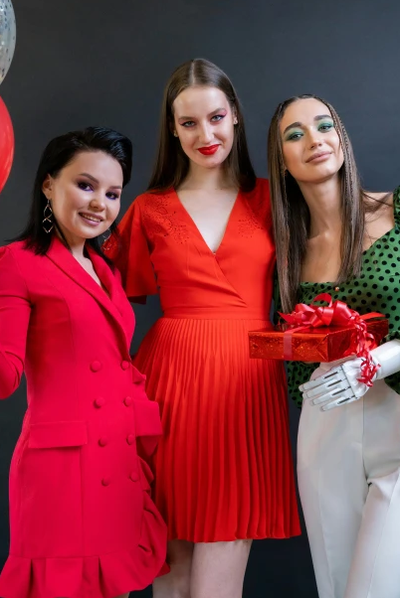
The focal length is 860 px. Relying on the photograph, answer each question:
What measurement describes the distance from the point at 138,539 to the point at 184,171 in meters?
1.16

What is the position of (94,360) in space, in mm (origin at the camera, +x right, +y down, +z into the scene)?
(-268, 155, 2174)

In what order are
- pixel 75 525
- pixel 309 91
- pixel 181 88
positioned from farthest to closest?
1. pixel 309 91
2. pixel 181 88
3. pixel 75 525

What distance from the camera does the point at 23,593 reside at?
2.04 m

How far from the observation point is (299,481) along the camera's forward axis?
2.41 m

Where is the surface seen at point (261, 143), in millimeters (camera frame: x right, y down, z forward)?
(232, -590, 3275)

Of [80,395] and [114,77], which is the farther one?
[114,77]

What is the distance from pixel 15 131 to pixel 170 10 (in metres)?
0.74

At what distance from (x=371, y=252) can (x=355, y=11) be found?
51.2 inches

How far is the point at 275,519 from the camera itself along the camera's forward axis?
2.47 metres

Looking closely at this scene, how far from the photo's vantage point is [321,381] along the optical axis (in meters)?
2.12

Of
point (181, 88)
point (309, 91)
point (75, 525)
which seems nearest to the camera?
point (75, 525)

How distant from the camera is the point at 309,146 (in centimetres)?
243

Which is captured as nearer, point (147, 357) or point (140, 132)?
point (147, 357)

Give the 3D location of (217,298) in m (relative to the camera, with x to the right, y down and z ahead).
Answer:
(0.05, 0.00, 2.52)

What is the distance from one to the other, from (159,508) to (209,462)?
20 cm

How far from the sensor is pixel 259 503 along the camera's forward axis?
8.02ft

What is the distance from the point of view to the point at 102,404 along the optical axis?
2160 millimetres

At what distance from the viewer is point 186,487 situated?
8.01ft

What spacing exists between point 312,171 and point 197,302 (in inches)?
19.8

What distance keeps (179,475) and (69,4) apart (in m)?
1.85

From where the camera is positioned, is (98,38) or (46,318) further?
(98,38)

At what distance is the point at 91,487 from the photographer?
2111 mm
